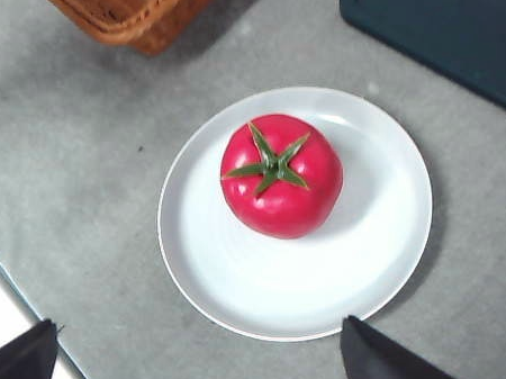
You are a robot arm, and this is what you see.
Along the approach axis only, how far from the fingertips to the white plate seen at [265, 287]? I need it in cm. 19.8 centimeters
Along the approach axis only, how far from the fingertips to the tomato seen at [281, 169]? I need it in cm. 18.9 centimeters
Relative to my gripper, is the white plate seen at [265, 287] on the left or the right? Right
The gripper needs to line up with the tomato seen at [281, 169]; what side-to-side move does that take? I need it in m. Right 0.049 meters
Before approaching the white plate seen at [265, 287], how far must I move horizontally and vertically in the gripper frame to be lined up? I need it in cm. Right 4.5 centimeters, down 10.0 centimeters
